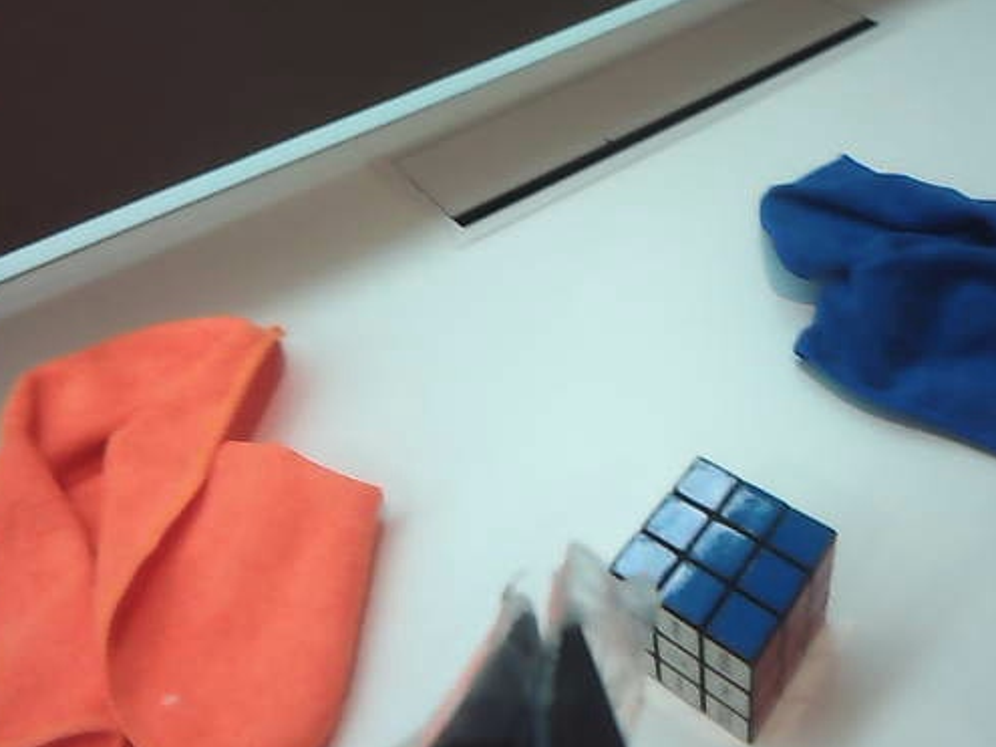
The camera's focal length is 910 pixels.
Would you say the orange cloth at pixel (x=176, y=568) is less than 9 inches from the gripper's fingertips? no
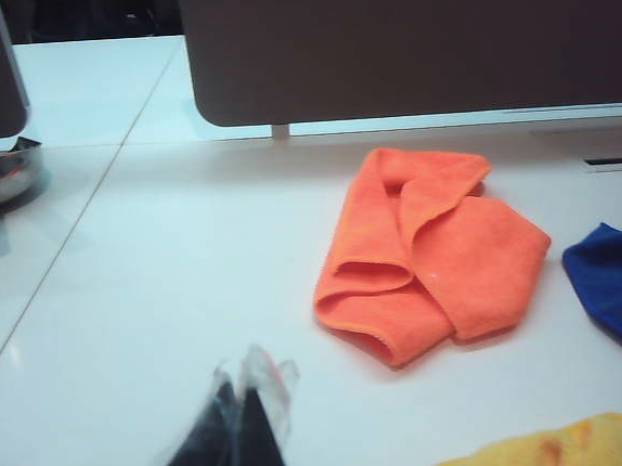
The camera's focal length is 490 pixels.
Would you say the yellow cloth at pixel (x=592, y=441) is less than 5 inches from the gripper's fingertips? no
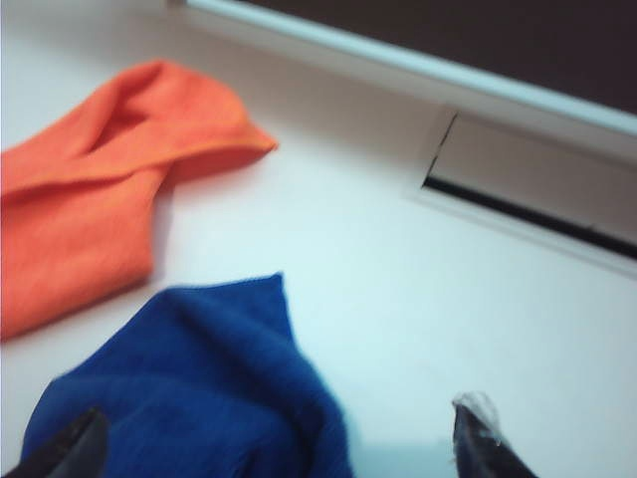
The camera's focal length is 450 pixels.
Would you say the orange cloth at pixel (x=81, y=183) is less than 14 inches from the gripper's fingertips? yes
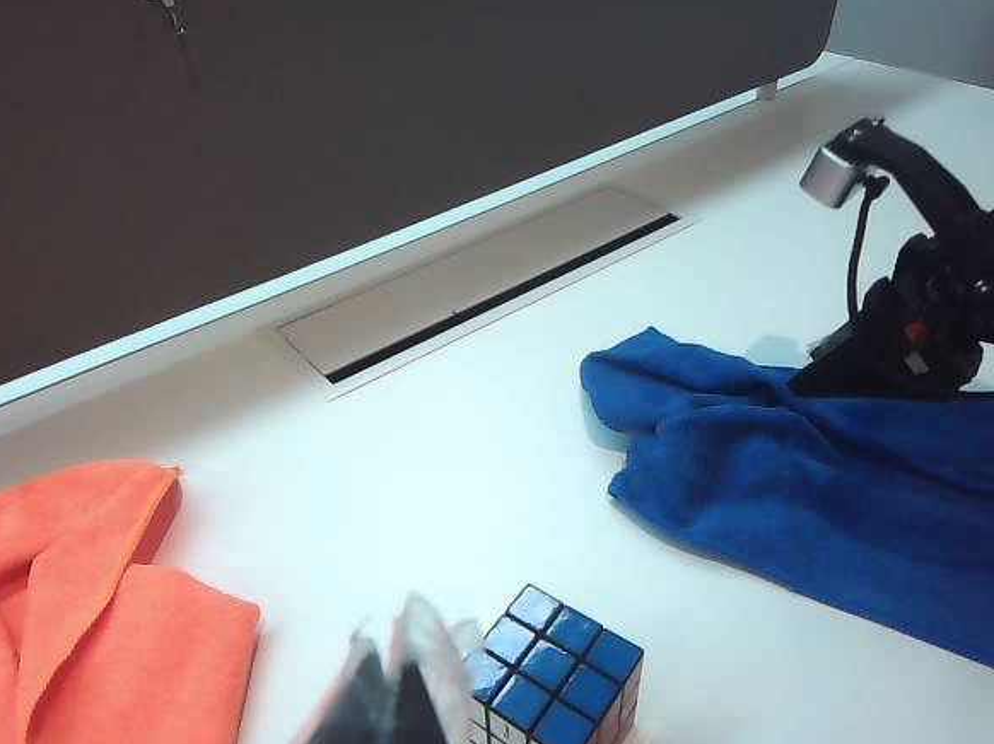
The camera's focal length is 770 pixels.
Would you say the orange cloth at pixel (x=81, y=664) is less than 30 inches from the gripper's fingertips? yes
